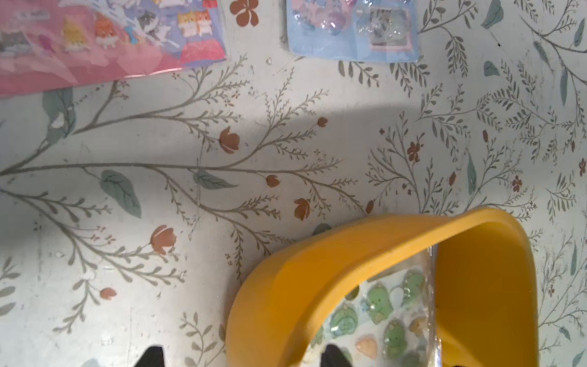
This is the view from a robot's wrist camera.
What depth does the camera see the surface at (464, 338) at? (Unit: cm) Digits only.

20.8

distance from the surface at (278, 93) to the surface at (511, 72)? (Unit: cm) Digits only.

22.6

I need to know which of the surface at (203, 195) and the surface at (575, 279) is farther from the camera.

surface at (575, 279)

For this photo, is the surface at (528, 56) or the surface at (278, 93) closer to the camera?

surface at (278, 93)

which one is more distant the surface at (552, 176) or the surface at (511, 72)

surface at (552, 176)

